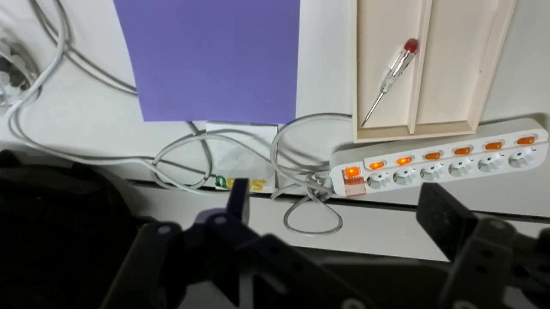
- How do the purple mat at pixel 217,60 and the spot at 330,188 compare, which is closer to the camera? Tell me briefly.
- The purple mat at pixel 217,60, it seems.
- From where this photo was taken, how far away is the white power strip at pixel 440,165? Tell me briefly.
- Depth: 503 mm.
- Please tell me the depth of the pen at pixel 391,78 as seen from the camera. Tell me briefly.
- Close to 445 mm.
- If I drew a straight line from the tray at pixel 384,137 to the spot at 412,31, how long would it be? Tell me briefly.
- The distance is about 154 mm.
